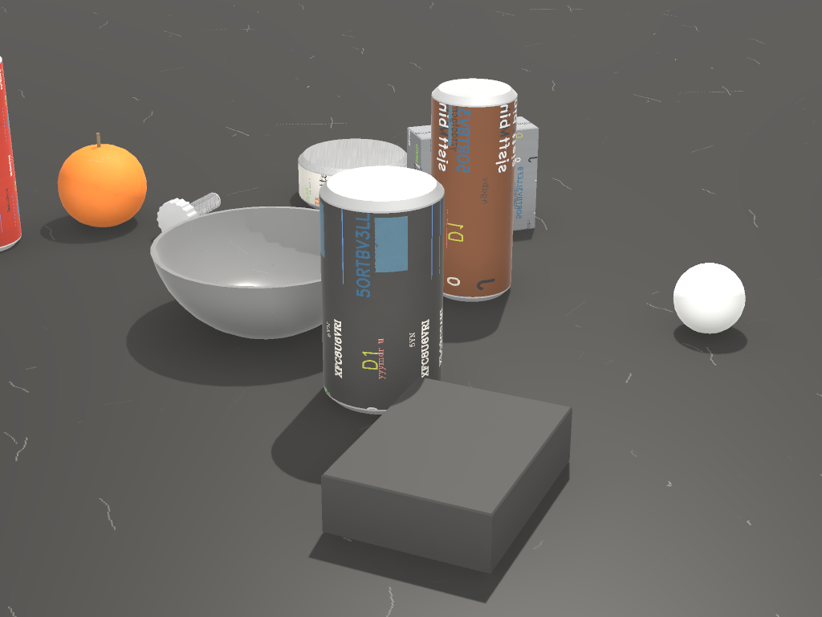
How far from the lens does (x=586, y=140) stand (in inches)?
49.00

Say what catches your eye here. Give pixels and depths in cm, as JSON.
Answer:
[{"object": "bolt", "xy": [185, 210], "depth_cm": 100.5}, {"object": "bowl", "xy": [246, 261], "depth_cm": 93.2}]

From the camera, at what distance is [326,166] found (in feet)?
3.483

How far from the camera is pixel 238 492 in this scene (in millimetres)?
704

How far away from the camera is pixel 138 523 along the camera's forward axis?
0.678 meters

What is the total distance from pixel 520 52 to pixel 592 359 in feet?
2.481

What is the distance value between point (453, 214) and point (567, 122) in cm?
42.8

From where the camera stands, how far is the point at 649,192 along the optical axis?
1118 millimetres

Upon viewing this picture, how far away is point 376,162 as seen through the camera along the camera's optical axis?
3.513 ft

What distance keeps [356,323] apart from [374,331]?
10 millimetres

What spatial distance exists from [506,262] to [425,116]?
422 millimetres

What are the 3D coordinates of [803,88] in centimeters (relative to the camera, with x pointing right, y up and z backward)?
(38.4, 21.4, -140.4)

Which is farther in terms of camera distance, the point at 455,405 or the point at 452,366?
the point at 452,366

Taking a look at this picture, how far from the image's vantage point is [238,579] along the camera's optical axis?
2.086 ft

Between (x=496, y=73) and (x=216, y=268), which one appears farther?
(x=496, y=73)

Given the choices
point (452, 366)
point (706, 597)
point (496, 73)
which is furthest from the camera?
point (496, 73)

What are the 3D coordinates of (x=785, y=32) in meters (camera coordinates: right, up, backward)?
(0.424, 0.312, -1.628)

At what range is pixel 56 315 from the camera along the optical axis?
2.949ft
